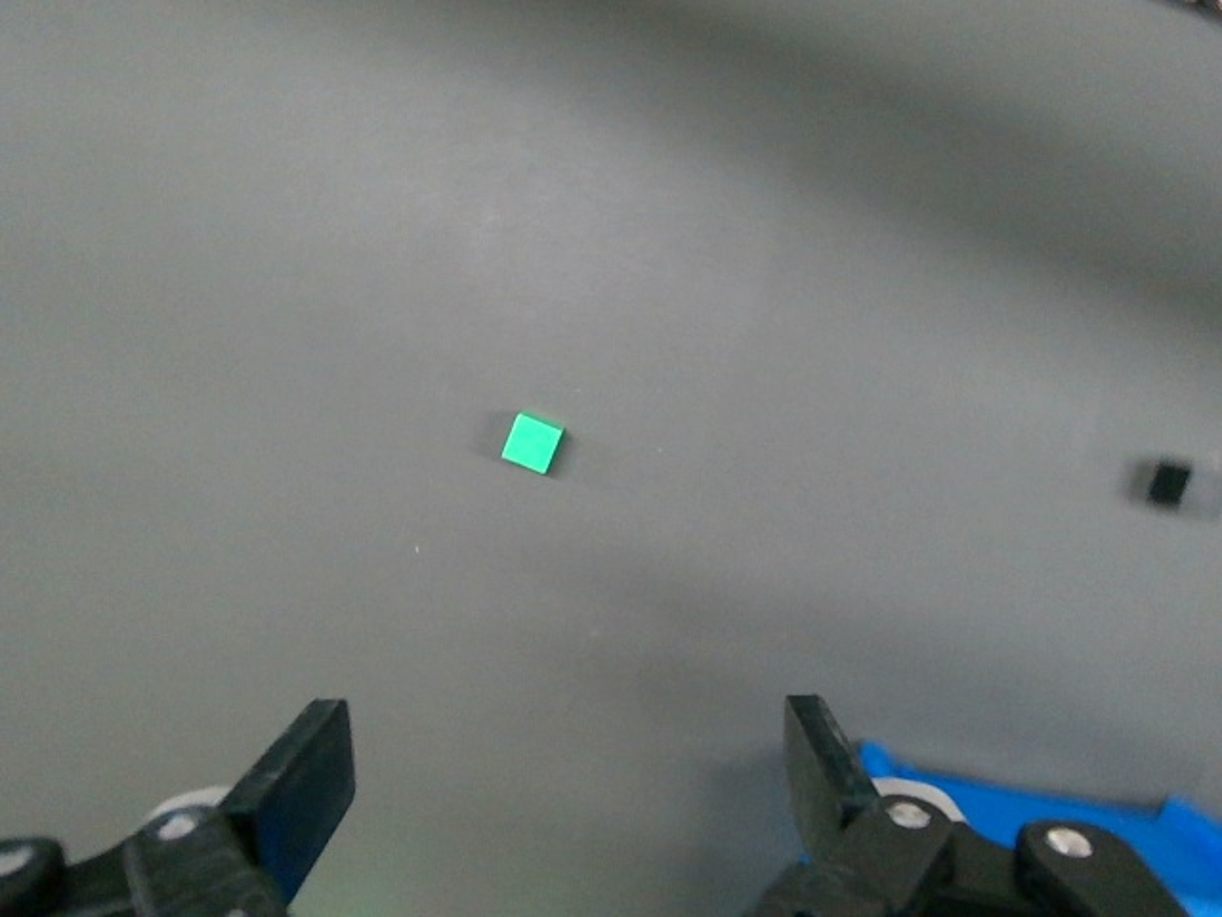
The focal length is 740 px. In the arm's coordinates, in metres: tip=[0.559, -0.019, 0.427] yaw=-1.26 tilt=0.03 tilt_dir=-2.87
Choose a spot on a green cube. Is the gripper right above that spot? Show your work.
Green cube: at (531, 444)
Spot straight below the gripper: (605, 478)
Gap right in the picture ~ -0.055 m
Gap up in the picture ~ 0.030 m
Picture right, in the arm's axes = (cos(yaw), sin(yaw)) = (cos(-1.26), sin(-1.26)) = (0.306, -0.952)
Picture up, in the arm's axes = (-sin(yaw), cos(yaw)) = (0.952, 0.306)
Move = gap right * picture right + gap up * picture up = -0.055 * (0.306, -0.952) + 0.030 * (0.952, 0.306) = (0.012, 0.062) m
New position = tip + move = (0.559, -0.019) + (0.012, 0.062) = (0.571, 0.043) m
Length of the move = sqrt(0.012**2 + 0.062**2) = 0.063 m
Lined up (within 0.02 m)? 0.063 >= 0.02, so no
